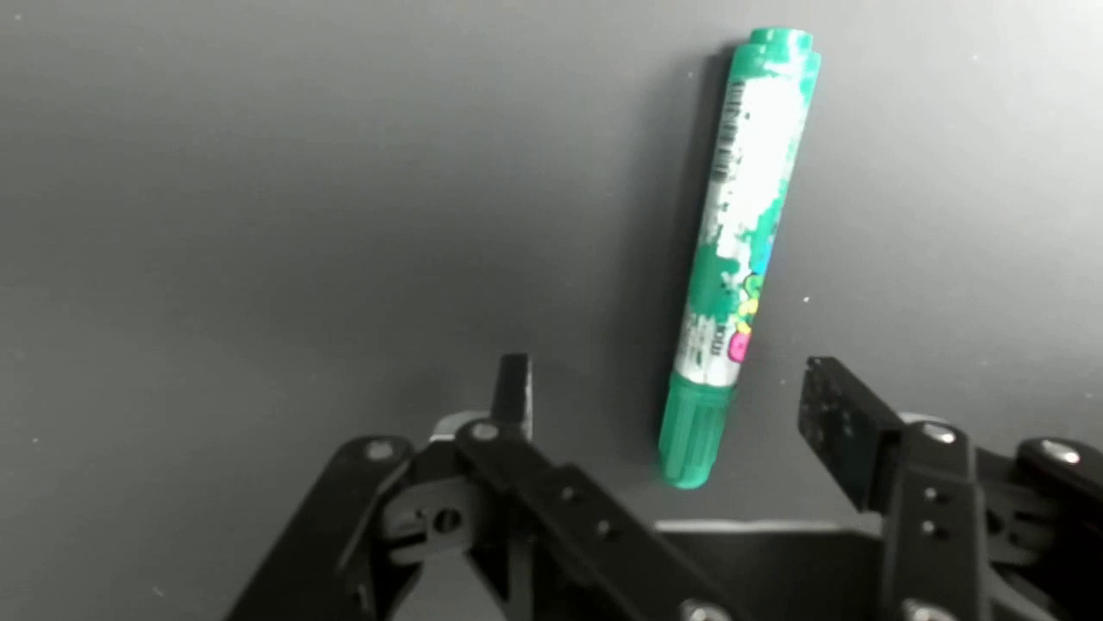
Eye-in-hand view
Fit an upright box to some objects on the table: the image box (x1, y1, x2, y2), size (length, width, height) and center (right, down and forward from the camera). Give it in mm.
- green marker pen: [659, 28, 820, 488]; [119, 18, 17]; [44, -8, 166] mm

